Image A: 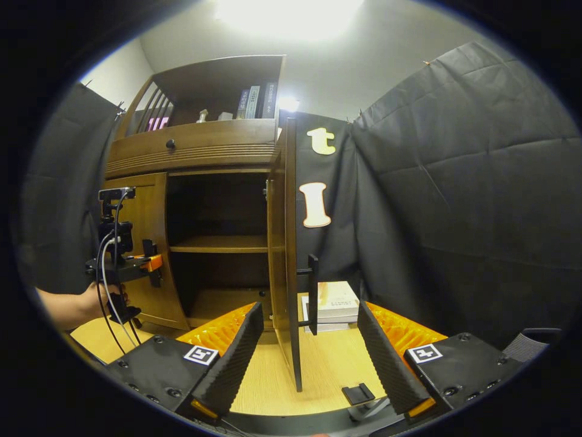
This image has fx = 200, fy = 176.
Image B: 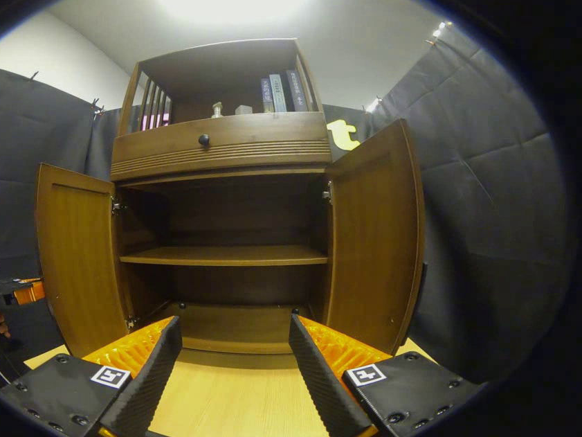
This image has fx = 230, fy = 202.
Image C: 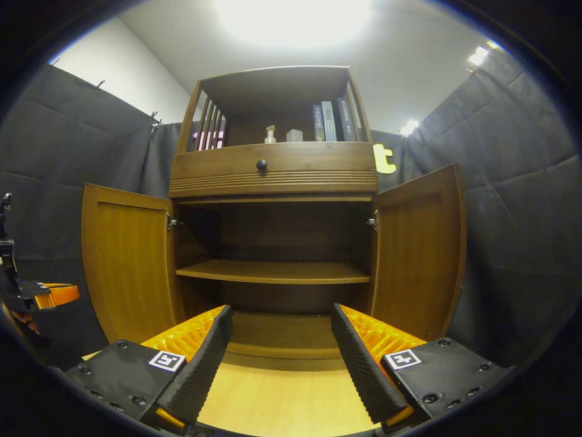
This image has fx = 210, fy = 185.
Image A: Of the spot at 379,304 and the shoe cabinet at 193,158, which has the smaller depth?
shoe cabinet at 193,158
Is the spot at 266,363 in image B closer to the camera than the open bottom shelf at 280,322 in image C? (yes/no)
Yes.
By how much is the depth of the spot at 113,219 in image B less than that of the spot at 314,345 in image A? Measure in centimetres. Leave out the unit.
7.0
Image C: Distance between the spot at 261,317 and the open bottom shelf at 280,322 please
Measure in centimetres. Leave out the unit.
10.2
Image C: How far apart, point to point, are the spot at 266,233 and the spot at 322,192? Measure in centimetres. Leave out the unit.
44.5
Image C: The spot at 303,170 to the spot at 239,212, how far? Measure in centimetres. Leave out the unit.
47.2
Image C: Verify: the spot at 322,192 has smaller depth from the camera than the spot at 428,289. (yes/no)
No.
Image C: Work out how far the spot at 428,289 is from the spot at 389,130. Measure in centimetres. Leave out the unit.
165.6
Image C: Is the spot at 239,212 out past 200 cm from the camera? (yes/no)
No.
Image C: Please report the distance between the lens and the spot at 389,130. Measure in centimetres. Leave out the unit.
143.0
